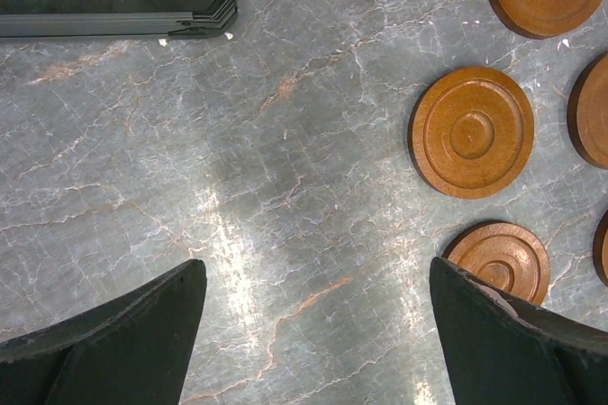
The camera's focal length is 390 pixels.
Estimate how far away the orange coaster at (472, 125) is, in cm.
31.9
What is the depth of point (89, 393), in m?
0.074
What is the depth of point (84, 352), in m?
0.072
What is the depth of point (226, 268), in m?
0.325
